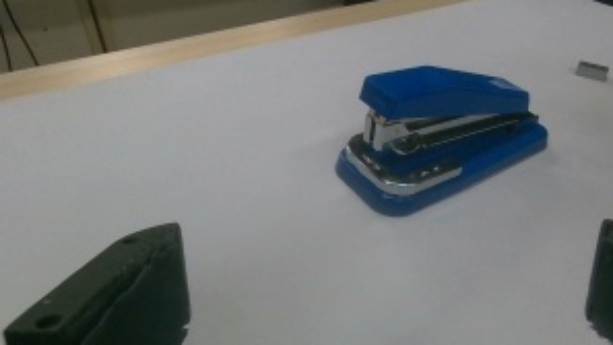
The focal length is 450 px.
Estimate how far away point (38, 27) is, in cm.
116.6
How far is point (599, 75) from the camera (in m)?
0.363
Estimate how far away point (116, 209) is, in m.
0.222
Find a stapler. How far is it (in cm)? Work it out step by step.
Location: (453, 127)
Edge pixels: (336, 171), (512, 84)
Apparent span = √((512 - 336)² + (171 - 84)²) = 196 px
Real span ≈ 11.3 cm
Distance from the camera = focal length × real span / apparent span = 450 × 11.3 / 196 = 25.9 cm
